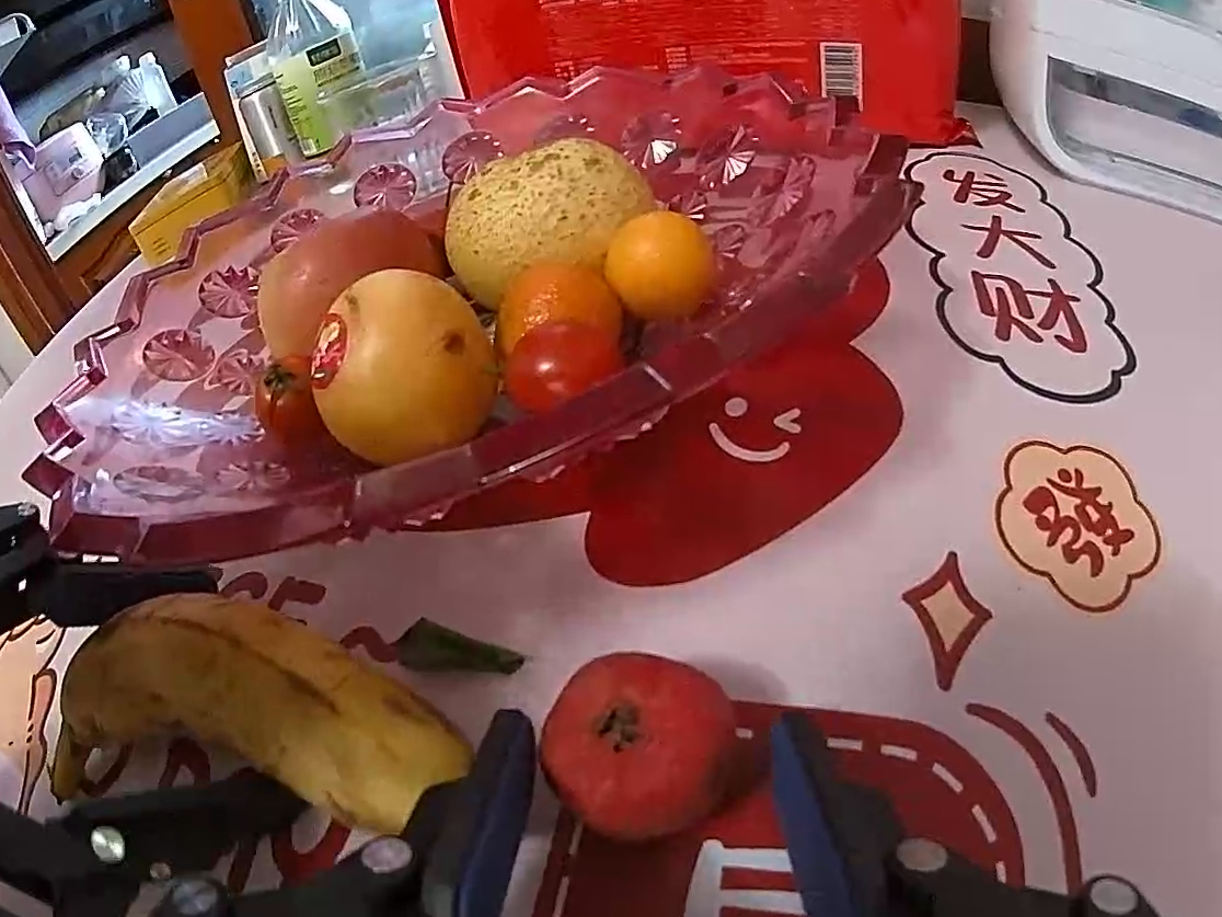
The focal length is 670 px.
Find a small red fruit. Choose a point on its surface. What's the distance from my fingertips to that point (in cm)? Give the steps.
Where the fingertips would meet: pixel (656, 736), depth ≈ 12.9 cm
Small red fruit: pixel (638, 747), depth ≈ 10.5 cm
Forward = object depth - fingertip depth = 10.5 - 12.9 = -2.4 cm
Right of the fingertips ≈ -0.3 cm
Down from the fingertips ≈ -0.5 cm
Total distance = √(forward² + right² + down²) = √((-2.4)² + (-0.3)² + (-0.5)²) = 2.5 cm
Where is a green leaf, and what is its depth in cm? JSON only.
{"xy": [458, 649], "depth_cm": 15.3}
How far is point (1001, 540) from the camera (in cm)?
15.0
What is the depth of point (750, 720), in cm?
13.4
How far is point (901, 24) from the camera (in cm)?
24.9
